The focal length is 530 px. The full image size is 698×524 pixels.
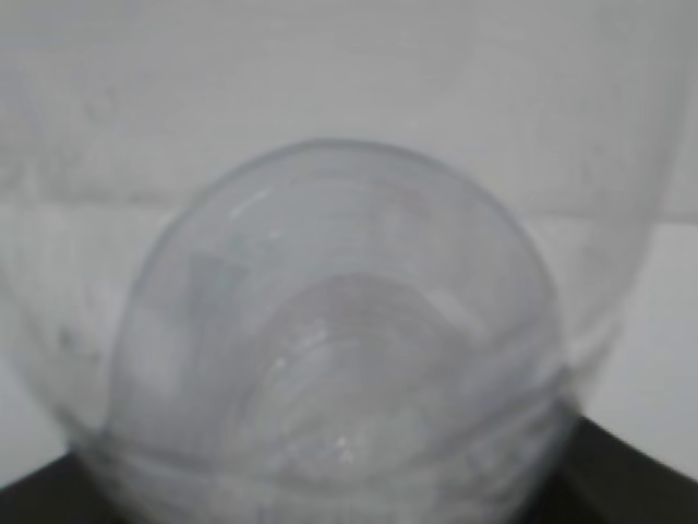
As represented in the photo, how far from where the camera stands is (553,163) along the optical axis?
0.381 meters

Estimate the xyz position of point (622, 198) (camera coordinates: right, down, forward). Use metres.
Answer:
(0.199, -0.033, 0.397)

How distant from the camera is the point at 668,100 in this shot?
0.354 m

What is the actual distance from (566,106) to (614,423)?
8.02 inches

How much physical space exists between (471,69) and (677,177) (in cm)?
17.2

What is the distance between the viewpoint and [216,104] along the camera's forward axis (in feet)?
1.169

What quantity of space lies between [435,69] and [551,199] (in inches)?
5.13

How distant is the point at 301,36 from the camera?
1.123 feet

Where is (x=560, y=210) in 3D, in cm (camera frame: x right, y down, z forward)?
(15.5, -2.4, 39.9)

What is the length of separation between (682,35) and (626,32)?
0.112ft

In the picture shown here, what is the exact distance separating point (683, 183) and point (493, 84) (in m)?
0.161

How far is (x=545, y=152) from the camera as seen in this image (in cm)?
37.7

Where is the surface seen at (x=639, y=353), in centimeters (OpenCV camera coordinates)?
(16.1, 6.2, 30.1)

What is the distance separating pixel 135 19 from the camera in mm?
340

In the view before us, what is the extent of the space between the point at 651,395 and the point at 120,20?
1.235 ft

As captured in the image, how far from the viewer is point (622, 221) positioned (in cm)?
40.4

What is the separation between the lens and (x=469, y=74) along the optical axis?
13.80 inches

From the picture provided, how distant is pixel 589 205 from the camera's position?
399 mm
